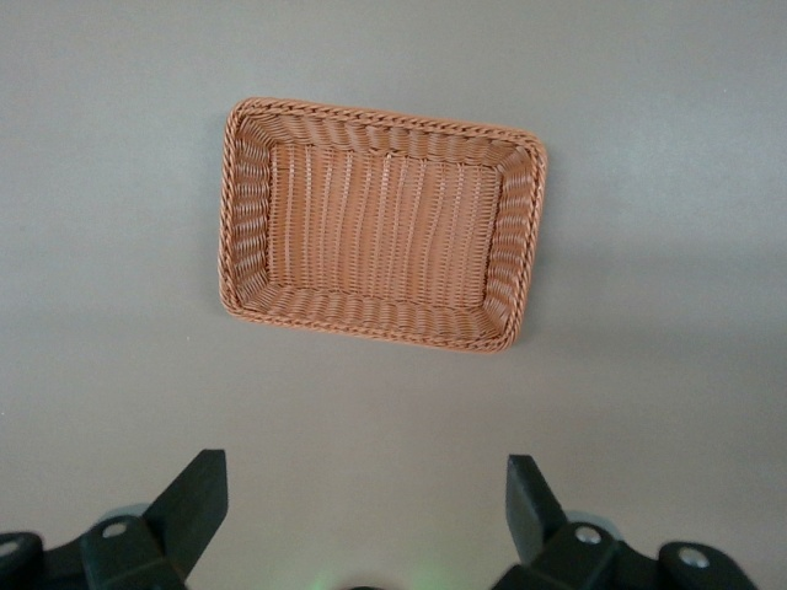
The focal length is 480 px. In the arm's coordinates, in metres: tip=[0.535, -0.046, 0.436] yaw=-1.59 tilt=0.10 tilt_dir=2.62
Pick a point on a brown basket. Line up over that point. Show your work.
Brown basket: at (375, 224)
Spot straight below the gripper: (405, 291)
Gap right in the picture ≈ -0.034 m
Gap up in the picture ≈ 0.081 m
Picture right, in the arm's axes = (cos(yaw), sin(yaw)) = (cos(-1.59), sin(-1.59)) = (-0.019, -1.000)
Picture up, in the arm's axes = (-sin(yaw), cos(yaw)) = (1.000, -0.019)
Move = gap right * picture right + gap up * picture up = -0.034 * (-0.019, -1.000) + 0.081 * (1.000, -0.019) = (0.082, 0.032) m
New position = tip + move = (0.535, -0.046) + (0.082, 0.032) = (0.617, -0.014) m
Length of the move = sqrt(0.082^2 + 0.032^2) = 0.088 m
Lined up to begin with (within 0.02 m)? 0.088 >= 0.02, so no
